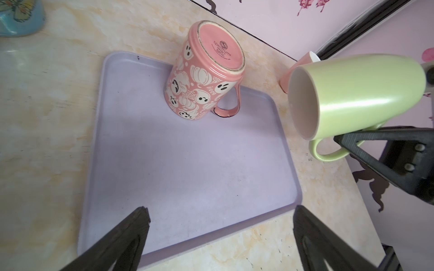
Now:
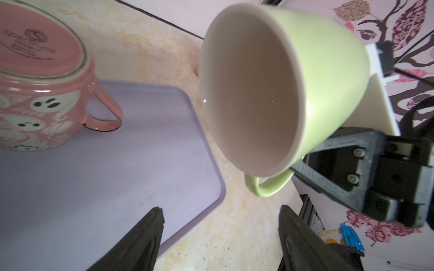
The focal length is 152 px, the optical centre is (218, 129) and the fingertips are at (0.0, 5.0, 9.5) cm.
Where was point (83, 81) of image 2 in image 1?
[241, 75]
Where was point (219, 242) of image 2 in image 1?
[292, 244]
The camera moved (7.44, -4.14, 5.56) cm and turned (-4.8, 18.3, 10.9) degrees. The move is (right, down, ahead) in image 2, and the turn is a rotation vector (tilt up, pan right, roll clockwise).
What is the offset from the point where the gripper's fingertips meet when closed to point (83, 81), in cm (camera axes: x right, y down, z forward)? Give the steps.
Match in image 1: (241, 75)
Lens distortion: small
With the camera's turn undone = (241, 75) rotated by (4.8, -18.3, -10.9) degrees = (180, 60)
Disparity in x = 180 − 83 = 97 px
Pixels from centre = 180 − 218 = -38 px
Depth = (focal length × move right − pixels from centre × move ahead) ÷ disparity = (152 × 7.44 − (-38) × 5.56) ÷ 97 = (1130.88 − (-211.28)) ÷ 97 = 1342.16 ÷ 97 = 13.8 cm
Right of the camera ≈ -12.4 cm
Down from the camera ≈ -4.2 cm
From the fingertips = (right, down, depth) − fingertips = (-12.4, -4.2, 13.8) − (0.0, 5.0, 9.5) = (-12.4, -9.2, 4.3) cm
Between the fingers? no
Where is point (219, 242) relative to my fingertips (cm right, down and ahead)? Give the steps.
Match in image 1: (292, 244)
Lens distortion: small
With the camera's turn undone = (292, 244) rotated by (4.8, -18.3, -10.9) degrees = (252, 205)
Disparity in y = 205 − 242 = -37 px
Pixels from centre = 205 − 129 = 76 px
Depth = (focal length × move down − pixels from centre × move ahead) ÷ disparity = (152 × (-4.14) − 76 × 5.56) ÷ (-37) = (-629.28 − 422.56) ÷ (-37) = -1051.84 ÷ (-37) = 28.4 cm
Right of the camera ≈ 0.2 cm
Down from the camera ≈ 19.9 cm
From the fingertips = (right, down, depth) − fingertips = (0.2, 19.9, 28.4) − (0.0, 5.0, 9.5) = (0.2, 14.9, 18.9) cm
Between the fingers? no
